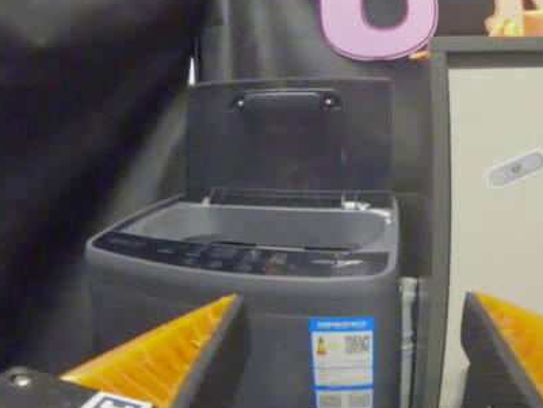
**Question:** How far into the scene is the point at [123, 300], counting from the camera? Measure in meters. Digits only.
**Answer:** 0.484

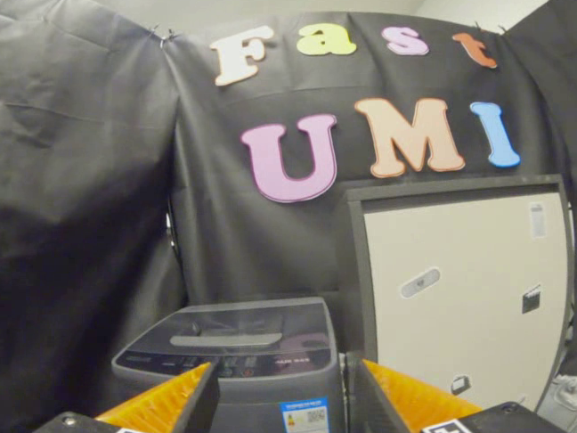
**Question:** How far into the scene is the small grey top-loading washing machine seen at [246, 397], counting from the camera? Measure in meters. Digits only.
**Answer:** 0.168

